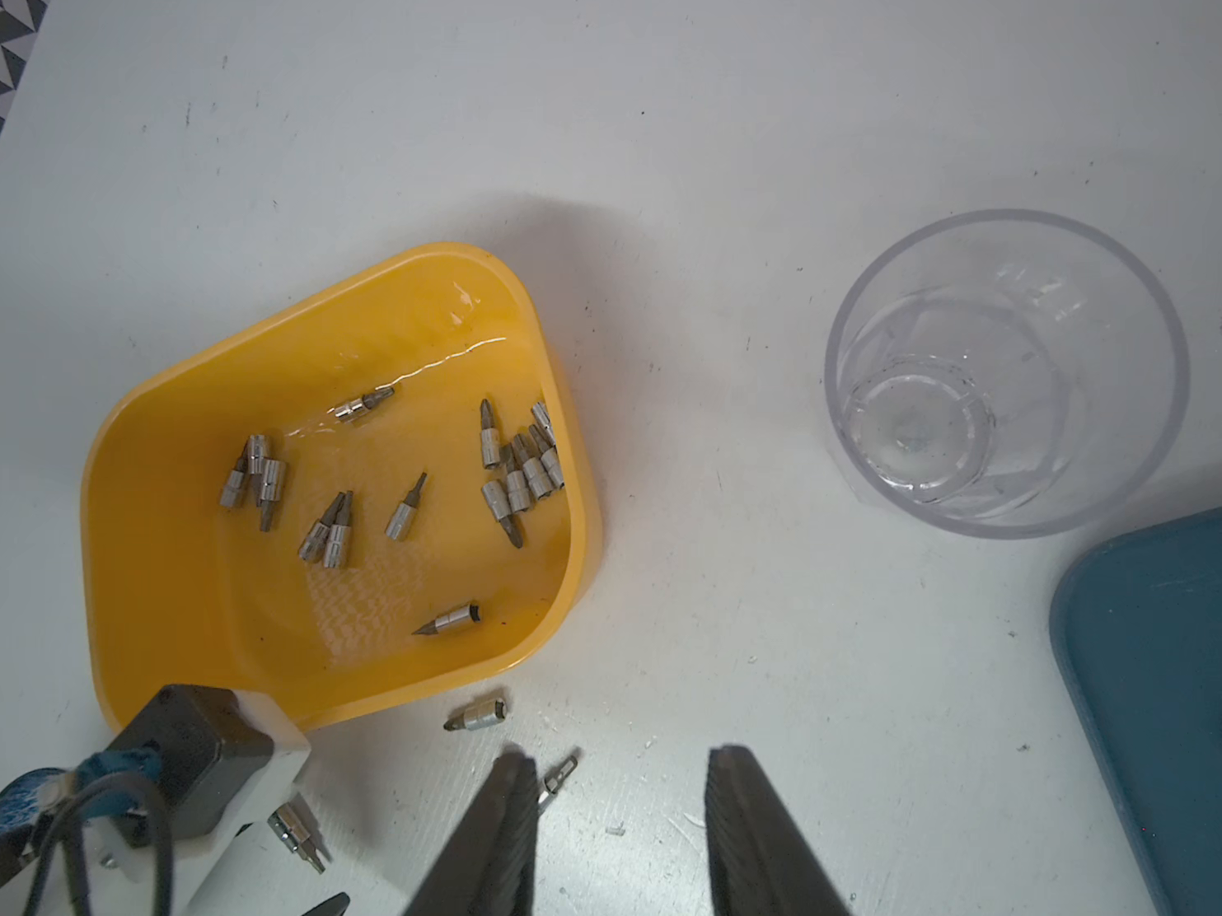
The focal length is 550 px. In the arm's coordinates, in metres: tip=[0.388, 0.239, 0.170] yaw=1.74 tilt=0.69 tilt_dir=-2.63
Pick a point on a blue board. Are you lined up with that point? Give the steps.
Blue board: pixel (1197, 611)
Going straight down, the gripper lands at: (675, 635)
Error right in the image ~ 0.183 m
Error up in the image ~ 0.015 m
Image right, in the arm's axes = (cos(yaw), sin(yaw)) = (cos(1.74), sin(1.74)) = (-0.168, 0.986)
Image up, in the arm's axes = (-sin(yaw), cos(yaw)) = (-0.986, -0.168)
Move = error right * image right + error up * image up = 0.183 * (-0.168, 0.986) + 0.015 * (-0.986, -0.168) = (-0.046, 0.178) m
New position = tip + move = (0.388, 0.239) + (-0.046, 0.178) = (0.342, 0.417) m
Length of the move = sqrt((-0.046)**2 + 0.178**2) = 0.184 m
Lined up (within 0.02 m)? 0.184 >= 0.02, so no
